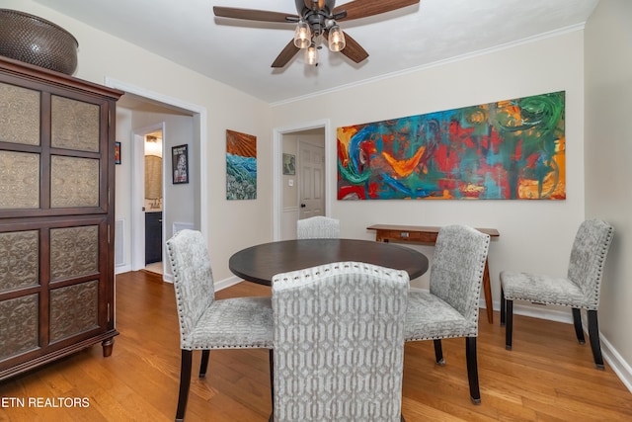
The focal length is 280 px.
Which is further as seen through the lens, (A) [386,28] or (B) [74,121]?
(A) [386,28]

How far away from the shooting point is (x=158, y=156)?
5.09 meters

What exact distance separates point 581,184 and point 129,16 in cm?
386

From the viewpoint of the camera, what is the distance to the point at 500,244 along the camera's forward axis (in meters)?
2.66

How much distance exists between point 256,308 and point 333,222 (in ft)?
4.34

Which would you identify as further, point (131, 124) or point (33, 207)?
point (131, 124)

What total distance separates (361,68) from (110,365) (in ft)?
11.0

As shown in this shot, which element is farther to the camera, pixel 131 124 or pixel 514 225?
pixel 131 124

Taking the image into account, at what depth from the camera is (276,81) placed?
3.31 meters

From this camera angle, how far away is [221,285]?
3.47 meters

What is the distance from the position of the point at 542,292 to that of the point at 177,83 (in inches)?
144

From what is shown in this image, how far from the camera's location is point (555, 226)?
8.01 ft

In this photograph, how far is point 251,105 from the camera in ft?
12.5

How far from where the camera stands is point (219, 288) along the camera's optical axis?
3.43 m

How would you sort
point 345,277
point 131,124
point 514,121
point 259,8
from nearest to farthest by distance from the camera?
point 345,277
point 259,8
point 514,121
point 131,124

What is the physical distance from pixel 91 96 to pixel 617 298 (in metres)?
3.64

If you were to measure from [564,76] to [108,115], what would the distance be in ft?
11.7

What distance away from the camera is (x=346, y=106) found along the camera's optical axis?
3459 mm

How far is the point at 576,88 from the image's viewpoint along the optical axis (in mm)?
2338

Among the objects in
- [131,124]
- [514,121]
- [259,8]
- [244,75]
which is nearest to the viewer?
[259,8]

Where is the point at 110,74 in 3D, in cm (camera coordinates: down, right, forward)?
(-115, -174, 237)

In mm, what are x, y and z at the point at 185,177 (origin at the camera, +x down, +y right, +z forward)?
(-442, -1722, 3695)

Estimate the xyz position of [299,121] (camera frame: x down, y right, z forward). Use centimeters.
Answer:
(-123, -22, 385)
